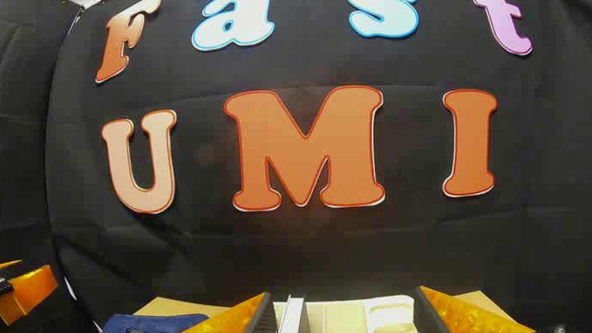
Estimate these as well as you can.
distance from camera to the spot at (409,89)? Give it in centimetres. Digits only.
59.7
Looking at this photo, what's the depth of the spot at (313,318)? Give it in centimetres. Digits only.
49.6
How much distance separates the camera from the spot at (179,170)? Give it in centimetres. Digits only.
67.7
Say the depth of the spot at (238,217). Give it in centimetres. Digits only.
67.8
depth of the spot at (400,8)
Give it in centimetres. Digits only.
58.3
